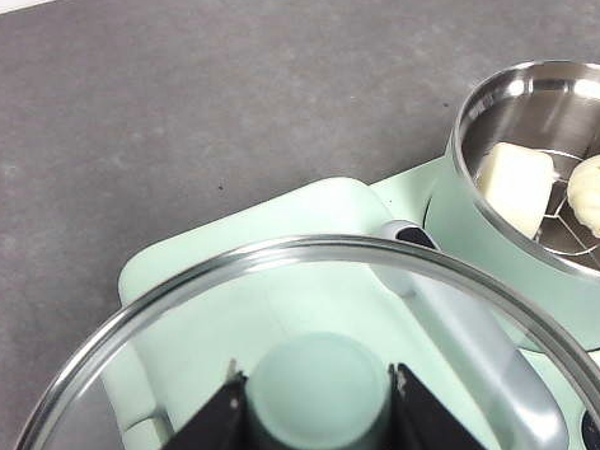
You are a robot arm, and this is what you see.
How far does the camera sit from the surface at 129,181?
46.6 cm

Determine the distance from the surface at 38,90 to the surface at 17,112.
2.9 cm

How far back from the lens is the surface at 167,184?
46.5 cm

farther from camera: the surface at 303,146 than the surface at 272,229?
yes

